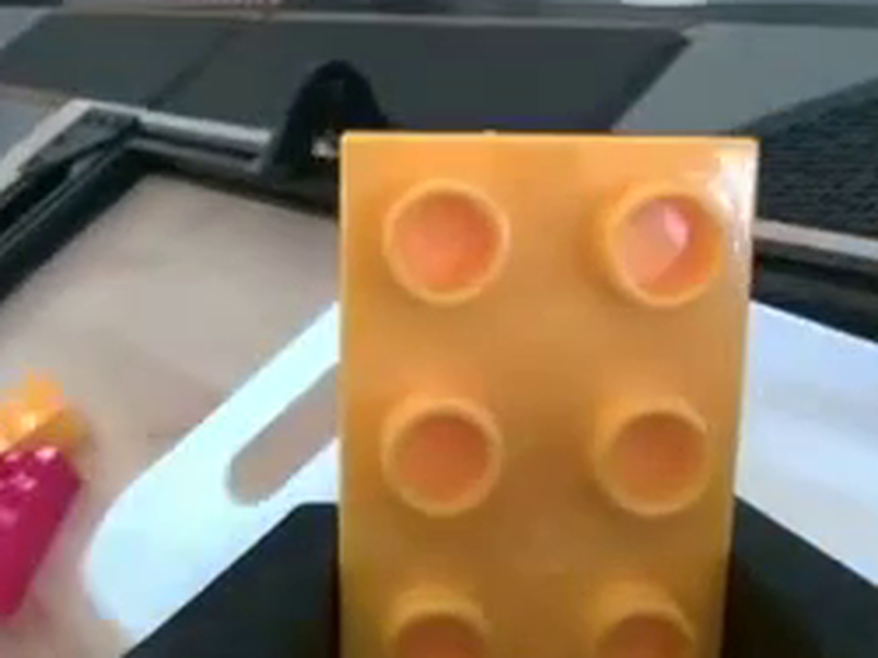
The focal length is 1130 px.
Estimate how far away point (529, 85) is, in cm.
229.1
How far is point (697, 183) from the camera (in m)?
0.085
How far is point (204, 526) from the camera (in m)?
0.289
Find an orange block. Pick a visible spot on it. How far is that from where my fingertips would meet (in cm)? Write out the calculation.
Where the fingertips would meet: at (495, 552), depth ≈ 10.9 cm
Orange block: at (547, 495), depth ≈ 8.9 cm
Forward = object depth − fingertip depth = 8.9 − 10.9 = -2.0 cm
Right of the fingertips ≈ 0.2 cm
Down from the fingertips ≈ -0.8 cm
Total distance = √(forward² + right² + down²) = √((-2.0)² + 0.2² + (-0.8)²) = 2.2 cm
